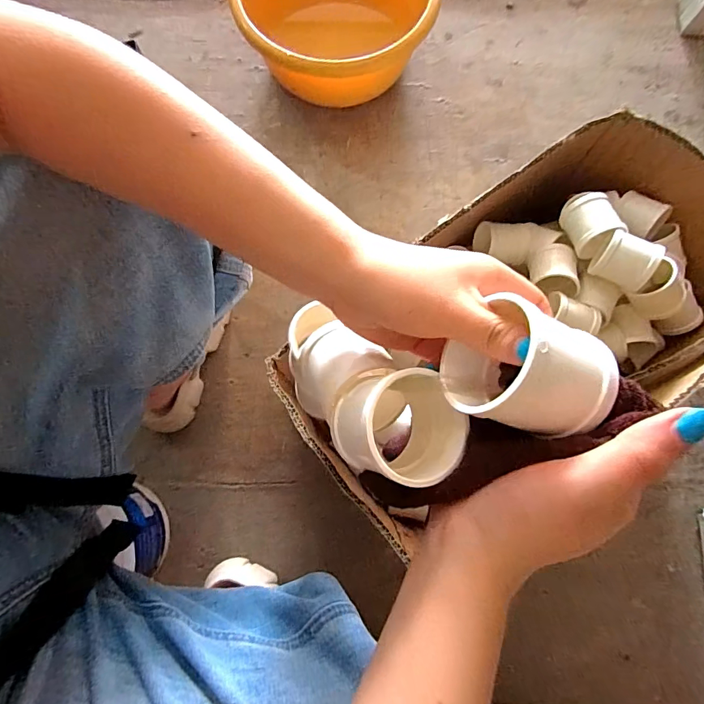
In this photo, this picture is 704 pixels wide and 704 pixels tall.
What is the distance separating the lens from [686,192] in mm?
539

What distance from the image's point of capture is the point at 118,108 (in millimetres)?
212

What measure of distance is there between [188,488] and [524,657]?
0.59m

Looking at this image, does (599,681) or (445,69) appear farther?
(445,69)

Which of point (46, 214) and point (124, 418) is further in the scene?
point (124, 418)

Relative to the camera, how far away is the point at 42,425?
0.30 metres

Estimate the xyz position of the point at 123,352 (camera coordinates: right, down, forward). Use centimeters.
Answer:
(-15.7, 0.0, 28.7)

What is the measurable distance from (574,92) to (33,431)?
3.506 feet

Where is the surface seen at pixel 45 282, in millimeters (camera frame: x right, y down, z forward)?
(-200, -45, 273)

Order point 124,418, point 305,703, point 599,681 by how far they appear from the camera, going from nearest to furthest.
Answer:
point 305,703
point 124,418
point 599,681

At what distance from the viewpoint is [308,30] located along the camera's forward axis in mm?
936

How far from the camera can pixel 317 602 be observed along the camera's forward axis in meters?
0.32

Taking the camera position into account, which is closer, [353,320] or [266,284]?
[353,320]

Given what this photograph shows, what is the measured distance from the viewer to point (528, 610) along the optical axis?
0.67 meters

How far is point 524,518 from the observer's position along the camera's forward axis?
0.17 meters

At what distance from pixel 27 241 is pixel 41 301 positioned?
3.8cm

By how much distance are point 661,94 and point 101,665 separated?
4.082 ft

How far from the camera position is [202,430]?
2.261ft

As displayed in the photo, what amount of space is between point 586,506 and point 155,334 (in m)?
0.28

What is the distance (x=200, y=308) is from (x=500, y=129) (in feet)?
2.57

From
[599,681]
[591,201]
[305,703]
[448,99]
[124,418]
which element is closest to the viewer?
[305,703]

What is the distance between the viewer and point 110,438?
1.149 feet

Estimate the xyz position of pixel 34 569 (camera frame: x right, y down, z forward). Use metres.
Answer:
(-0.251, 0.172, 0.330)
